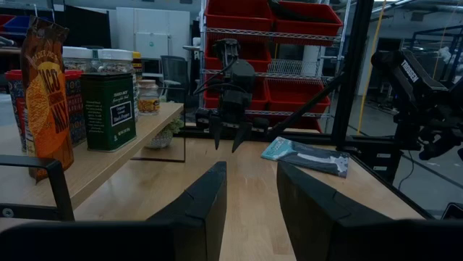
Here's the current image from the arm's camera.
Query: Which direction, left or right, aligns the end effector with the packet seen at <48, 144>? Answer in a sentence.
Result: Pretty sure it's left.
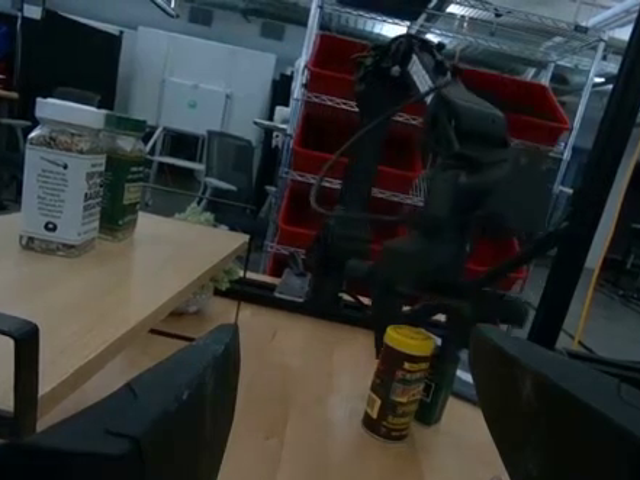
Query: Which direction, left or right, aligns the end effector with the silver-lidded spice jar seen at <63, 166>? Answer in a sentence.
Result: Pretty sure it's left.
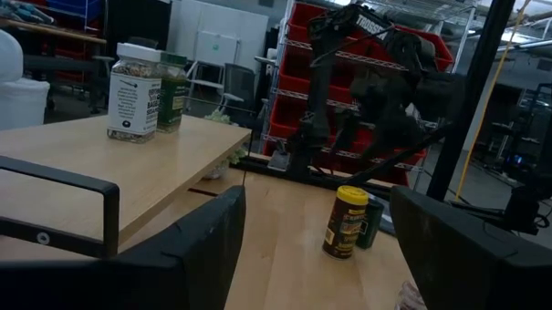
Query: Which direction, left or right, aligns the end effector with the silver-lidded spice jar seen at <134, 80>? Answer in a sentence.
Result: Pretty sure it's left.
